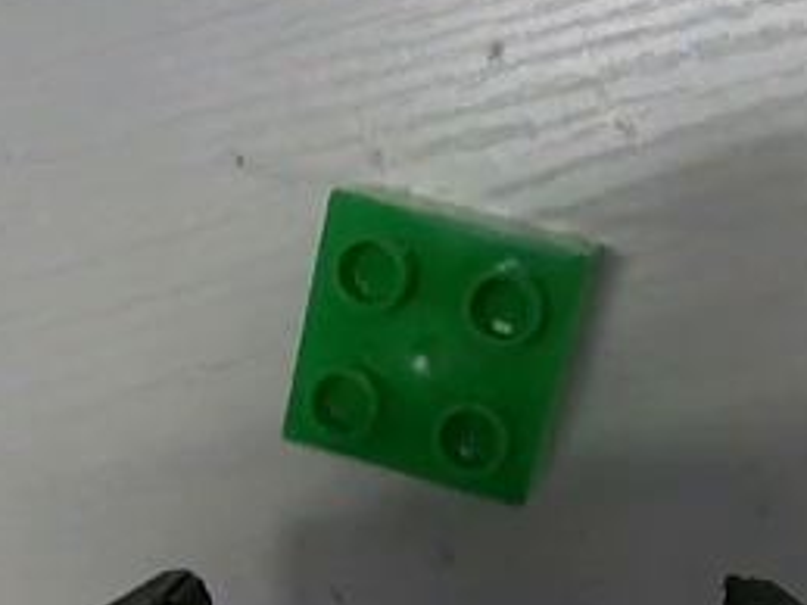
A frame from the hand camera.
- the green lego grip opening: 32 millimeters.
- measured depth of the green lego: 144 millimeters.
